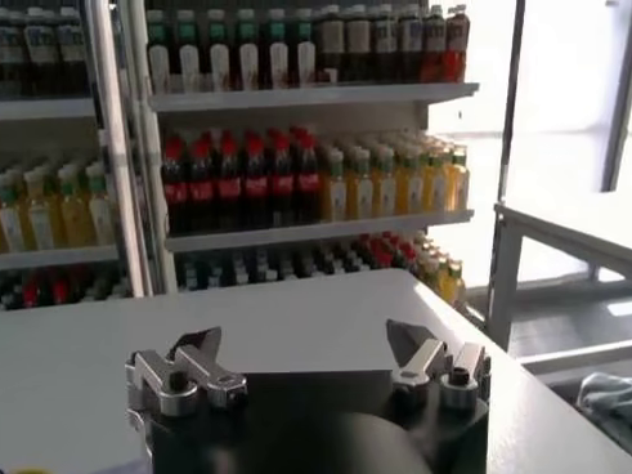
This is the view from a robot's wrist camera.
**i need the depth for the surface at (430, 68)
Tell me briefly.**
It's about 1.187 metres away.

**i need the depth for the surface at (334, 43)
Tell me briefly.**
It's about 1.109 metres away.

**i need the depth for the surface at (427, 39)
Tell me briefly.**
It's about 1.161 metres away.

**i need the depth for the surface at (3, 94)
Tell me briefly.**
It's about 0.961 metres away.

